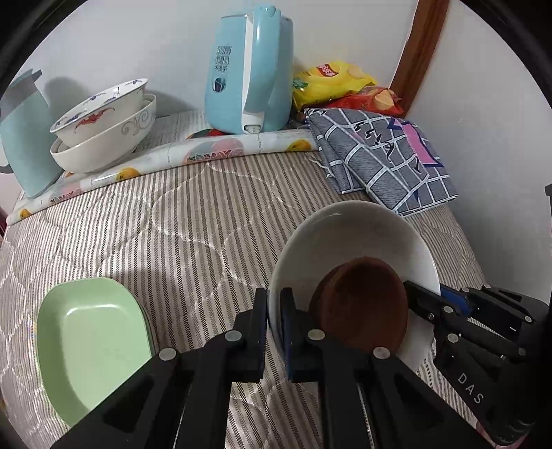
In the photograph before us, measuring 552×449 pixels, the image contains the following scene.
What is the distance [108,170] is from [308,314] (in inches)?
11.93

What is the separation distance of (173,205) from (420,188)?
375 millimetres

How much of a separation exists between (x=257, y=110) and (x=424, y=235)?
0.298 m

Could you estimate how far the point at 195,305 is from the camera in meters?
0.174

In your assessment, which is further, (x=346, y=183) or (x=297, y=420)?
(x=346, y=183)

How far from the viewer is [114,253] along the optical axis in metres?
0.185

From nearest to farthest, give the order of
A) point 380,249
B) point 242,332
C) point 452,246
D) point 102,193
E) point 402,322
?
1. point 242,332
2. point 402,322
3. point 380,249
4. point 102,193
5. point 452,246

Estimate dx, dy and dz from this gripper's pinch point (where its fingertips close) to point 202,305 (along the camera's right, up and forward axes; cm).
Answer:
(-6.2, -2.3, 4.5)

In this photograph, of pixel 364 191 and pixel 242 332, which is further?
pixel 364 191

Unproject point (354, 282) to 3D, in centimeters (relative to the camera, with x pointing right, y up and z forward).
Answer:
(5.0, -2.6, 12.2)

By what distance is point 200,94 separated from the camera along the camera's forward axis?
0.334 m

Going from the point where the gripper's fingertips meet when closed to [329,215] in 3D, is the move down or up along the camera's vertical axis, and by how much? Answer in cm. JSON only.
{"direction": "up", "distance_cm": 5.0}

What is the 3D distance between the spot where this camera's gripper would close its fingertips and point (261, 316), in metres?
0.040

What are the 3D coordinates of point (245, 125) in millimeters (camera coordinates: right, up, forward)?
(-39, 165, 272)

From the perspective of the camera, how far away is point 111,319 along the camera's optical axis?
0.446ft

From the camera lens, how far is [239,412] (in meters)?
0.131

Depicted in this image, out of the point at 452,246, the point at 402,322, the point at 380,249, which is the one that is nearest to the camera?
the point at 402,322

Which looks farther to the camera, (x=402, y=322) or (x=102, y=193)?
(x=102, y=193)

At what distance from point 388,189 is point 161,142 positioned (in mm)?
339

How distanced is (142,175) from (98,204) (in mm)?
75

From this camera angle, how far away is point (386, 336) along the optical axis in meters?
0.113

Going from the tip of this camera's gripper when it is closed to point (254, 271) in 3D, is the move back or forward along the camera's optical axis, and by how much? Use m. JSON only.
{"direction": "forward", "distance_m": 0.069}

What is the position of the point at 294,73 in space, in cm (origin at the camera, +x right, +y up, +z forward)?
(4.5, 34.0, 33.5)

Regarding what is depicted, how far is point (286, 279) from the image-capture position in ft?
0.382

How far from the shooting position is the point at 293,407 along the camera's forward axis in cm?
13.8

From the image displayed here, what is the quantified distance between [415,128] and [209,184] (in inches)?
15.71

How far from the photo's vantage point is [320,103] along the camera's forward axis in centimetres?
32.3
